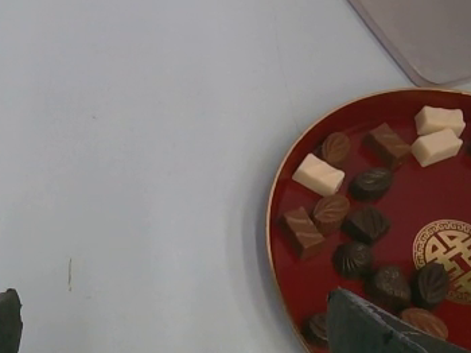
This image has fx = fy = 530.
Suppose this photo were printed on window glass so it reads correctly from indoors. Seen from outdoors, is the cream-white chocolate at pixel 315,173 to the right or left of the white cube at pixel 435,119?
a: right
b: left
a
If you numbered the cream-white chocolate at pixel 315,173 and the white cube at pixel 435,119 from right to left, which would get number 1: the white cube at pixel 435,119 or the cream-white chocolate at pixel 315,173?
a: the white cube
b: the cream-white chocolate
a
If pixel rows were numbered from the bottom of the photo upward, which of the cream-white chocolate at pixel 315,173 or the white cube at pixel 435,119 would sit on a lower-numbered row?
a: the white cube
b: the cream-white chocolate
b
